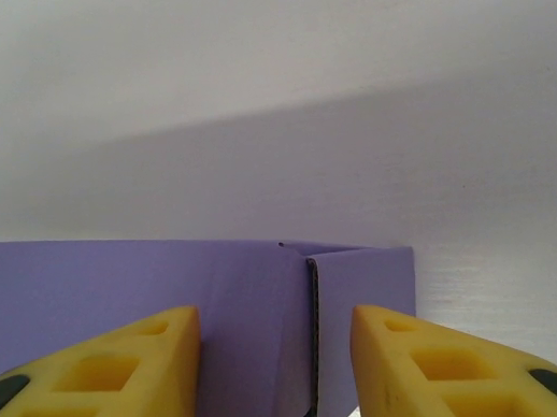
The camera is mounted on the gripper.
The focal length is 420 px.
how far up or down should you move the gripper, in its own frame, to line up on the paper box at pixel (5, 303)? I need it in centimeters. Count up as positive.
-2.7

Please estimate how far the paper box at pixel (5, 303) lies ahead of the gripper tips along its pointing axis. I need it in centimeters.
3.5

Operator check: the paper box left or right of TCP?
left

